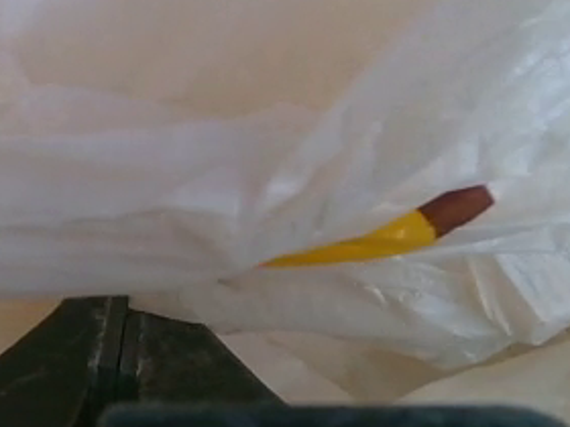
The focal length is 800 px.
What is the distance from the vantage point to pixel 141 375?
0.087m

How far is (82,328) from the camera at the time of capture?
10.0cm

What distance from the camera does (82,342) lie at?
95 mm

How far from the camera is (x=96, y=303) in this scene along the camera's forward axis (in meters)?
0.111

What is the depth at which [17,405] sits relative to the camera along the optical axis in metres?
0.075
